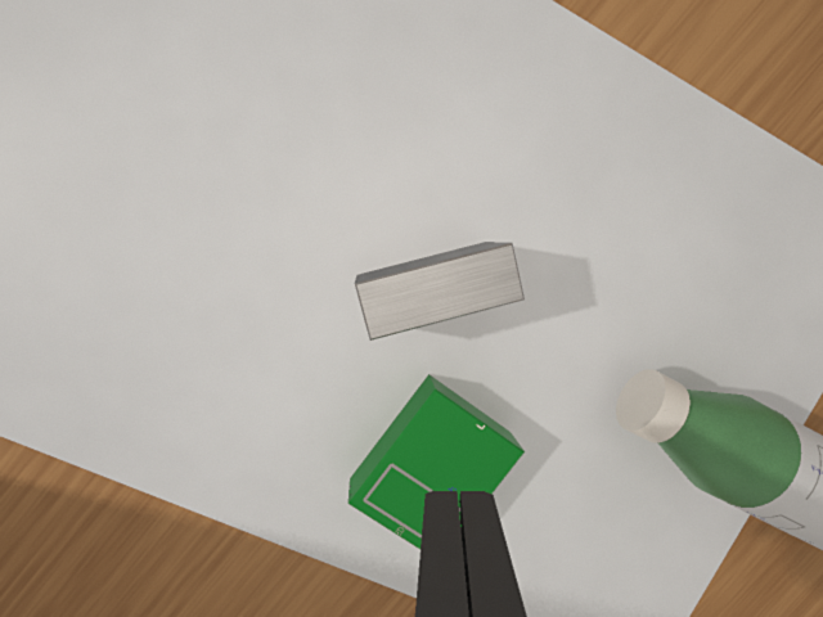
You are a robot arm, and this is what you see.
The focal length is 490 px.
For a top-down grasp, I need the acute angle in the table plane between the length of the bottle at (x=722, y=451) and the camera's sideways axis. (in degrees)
28 degrees
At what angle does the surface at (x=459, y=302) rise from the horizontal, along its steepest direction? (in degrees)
0 degrees
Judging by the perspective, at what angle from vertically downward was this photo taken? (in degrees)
10 degrees
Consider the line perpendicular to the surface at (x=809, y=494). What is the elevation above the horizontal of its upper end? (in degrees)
86 degrees
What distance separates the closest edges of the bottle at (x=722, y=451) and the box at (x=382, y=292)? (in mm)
76 millimetres
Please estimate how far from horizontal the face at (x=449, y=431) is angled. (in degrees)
0 degrees
